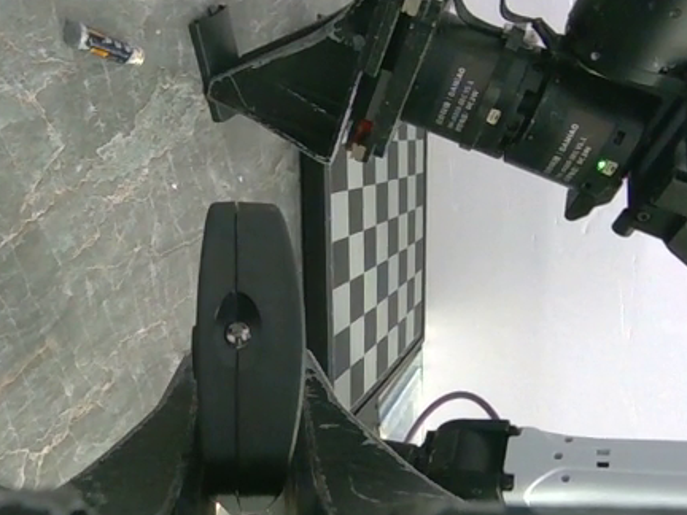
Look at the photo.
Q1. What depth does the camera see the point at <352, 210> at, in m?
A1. About 0.543 metres.

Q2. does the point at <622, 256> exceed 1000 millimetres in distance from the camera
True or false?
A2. False.

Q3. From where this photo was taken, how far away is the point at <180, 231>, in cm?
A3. About 35.5 centimetres.

